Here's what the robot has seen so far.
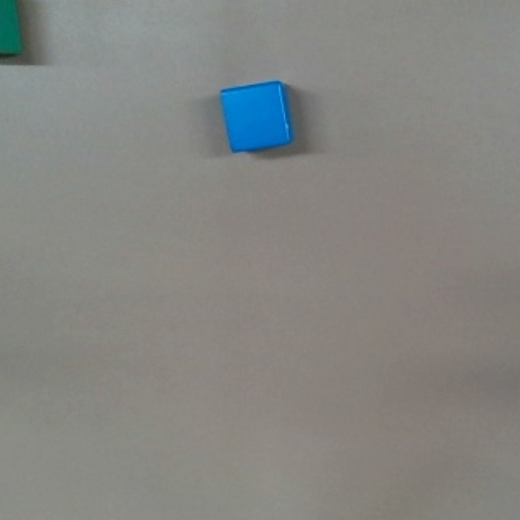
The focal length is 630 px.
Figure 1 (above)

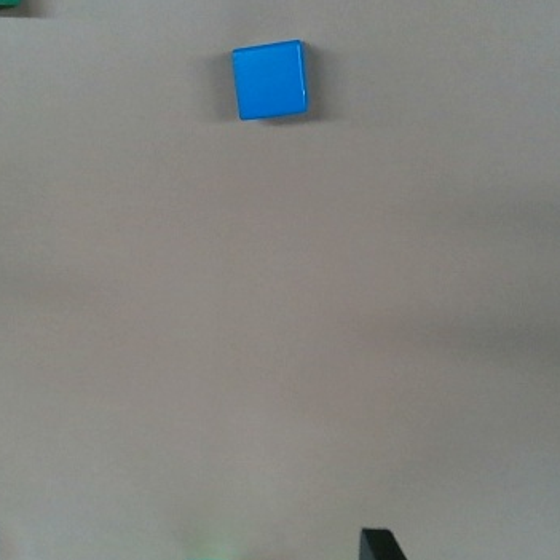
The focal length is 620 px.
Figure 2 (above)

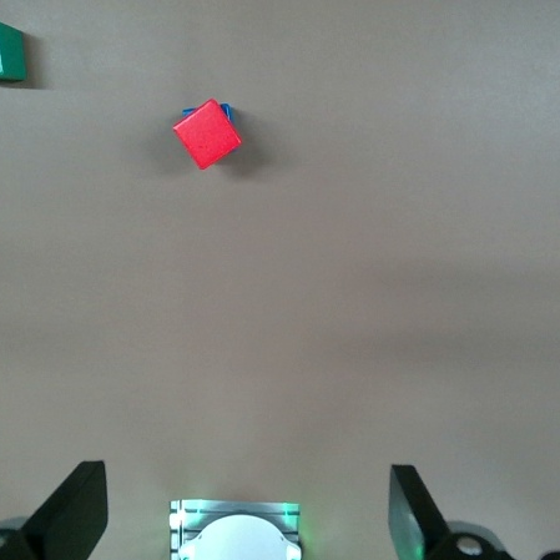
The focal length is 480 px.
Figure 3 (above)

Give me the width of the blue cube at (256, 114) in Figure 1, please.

I'd put it at 2.3 inches.

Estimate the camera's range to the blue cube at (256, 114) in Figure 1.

The blue cube at (256, 114) in Figure 1 sits about 20.2 inches away.

